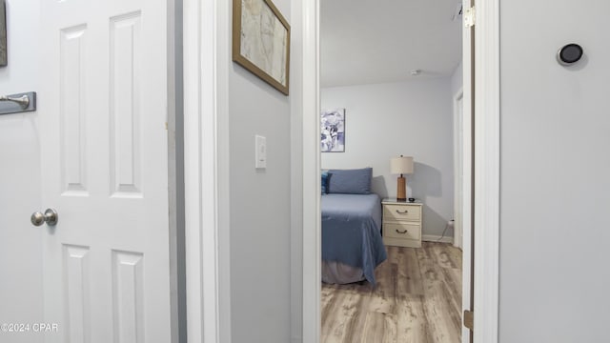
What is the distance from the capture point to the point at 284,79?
1.18 meters

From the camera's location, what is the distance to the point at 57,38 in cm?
96

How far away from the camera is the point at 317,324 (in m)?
1.32

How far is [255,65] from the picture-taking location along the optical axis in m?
0.95

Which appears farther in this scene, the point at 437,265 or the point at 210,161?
the point at 437,265

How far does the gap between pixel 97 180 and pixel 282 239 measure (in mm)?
705

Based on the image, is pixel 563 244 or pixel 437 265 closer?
pixel 563 244

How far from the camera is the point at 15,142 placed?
1.14 metres

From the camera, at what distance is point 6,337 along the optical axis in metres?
1.13

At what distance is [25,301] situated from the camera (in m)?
1.11

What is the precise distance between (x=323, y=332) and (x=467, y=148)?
145 centimetres

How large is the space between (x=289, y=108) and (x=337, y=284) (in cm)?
192

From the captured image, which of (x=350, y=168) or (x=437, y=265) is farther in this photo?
(x=350, y=168)

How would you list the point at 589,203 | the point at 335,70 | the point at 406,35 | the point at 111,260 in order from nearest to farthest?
1. the point at 111,260
2. the point at 589,203
3. the point at 406,35
4. the point at 335,70

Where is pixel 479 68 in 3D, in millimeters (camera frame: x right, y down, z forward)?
(730, -432, 1160)

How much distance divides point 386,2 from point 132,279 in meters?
2.45

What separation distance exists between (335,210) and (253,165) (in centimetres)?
182

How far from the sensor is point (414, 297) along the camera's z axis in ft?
7.68

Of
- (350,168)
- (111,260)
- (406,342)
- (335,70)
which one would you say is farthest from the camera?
(350,168)

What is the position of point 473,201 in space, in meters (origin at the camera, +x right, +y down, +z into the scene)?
(0.75, 0.13, 1.25)

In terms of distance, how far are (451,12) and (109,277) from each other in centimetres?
290

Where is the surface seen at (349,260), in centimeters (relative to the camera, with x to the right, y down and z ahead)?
(40, 80, 250)

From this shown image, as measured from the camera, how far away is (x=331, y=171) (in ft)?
14.3
